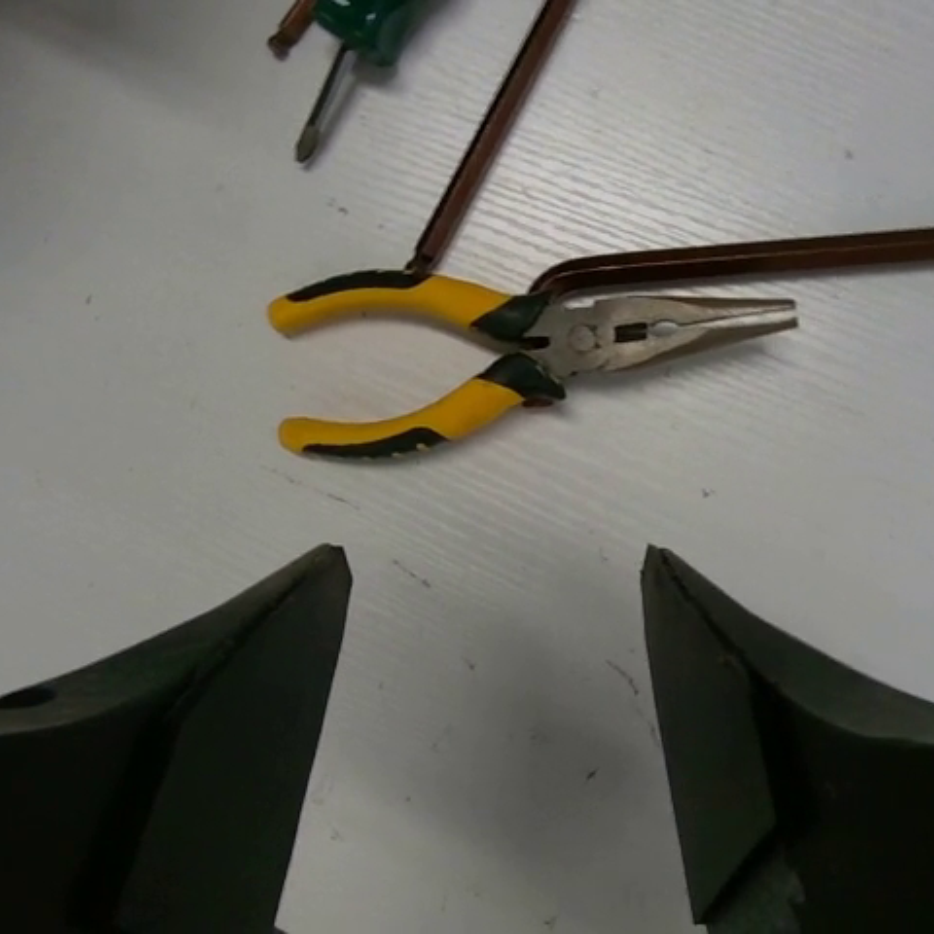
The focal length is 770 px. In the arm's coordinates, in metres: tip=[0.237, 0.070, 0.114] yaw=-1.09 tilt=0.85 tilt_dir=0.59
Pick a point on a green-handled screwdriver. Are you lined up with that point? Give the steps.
Green-handled screwdriver: at (372, 30)
Going straight down, the gripper lands at: (547, 513)
Error right in the image: about -0.052 m
Error up in the image: about 0.149 m
Image right, in the arm's axes = (cos(yaw), sin(yaw)) = (cos(-1.09), sin(-1.09)) = (0.462, -0.887)
Image up, in the arm's axes = (-sin(yaw), cos(yaw)) = (0.887, 0.462)
Move = error right * image right + error up * image up = -0.052 * (0.462, -0.887) + 0.149 * (0.887, 0.462) = (0.108, 0.115) m
Target = tip + move = (0.237, 0.070) + (0.108, 0.115) = (0.345, 0.185) m
Length of the move = sqrt(0.108^2 + 0.115^2) = 0.158 m
Lined up (within 0.02 m)? 0.158 >= 0.02, so no
